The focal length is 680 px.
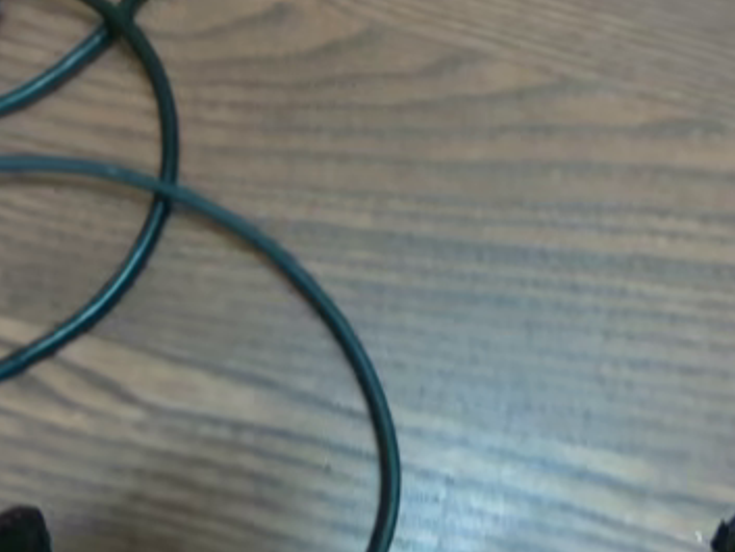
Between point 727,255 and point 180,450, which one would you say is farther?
point 727,255

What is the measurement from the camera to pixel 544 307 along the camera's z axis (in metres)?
0.185

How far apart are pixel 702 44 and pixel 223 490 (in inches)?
8.42

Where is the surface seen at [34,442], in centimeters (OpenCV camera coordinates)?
(-7.7, 3.9, 15.6)

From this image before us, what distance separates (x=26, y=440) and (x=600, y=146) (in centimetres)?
17.9

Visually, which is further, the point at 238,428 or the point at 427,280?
the point at 427,280

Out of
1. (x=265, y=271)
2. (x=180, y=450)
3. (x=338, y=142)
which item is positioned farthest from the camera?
(x=338, y=142)

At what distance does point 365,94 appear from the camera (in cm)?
21.0

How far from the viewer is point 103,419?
0.160 meters

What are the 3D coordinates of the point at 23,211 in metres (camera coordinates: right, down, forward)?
(-0.090, -0.017, 0.180)

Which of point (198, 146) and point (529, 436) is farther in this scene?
point (198, 146)

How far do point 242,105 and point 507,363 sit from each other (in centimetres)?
10.7

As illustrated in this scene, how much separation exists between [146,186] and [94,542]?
0.285 ft

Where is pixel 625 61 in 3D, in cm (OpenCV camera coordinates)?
(8.7, -7.2, 22.8)

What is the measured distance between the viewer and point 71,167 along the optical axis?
17.9cm

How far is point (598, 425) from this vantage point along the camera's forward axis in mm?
172

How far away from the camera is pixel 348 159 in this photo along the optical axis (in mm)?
199

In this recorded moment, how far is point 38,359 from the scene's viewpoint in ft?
0.534

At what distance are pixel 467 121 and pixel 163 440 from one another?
0.127m

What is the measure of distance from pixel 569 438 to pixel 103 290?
124mm

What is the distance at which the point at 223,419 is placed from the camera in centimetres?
16.3

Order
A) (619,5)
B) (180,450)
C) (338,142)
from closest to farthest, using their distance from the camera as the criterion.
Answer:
(180,450)
(338,142)
(619,5)

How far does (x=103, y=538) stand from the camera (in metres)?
0.149
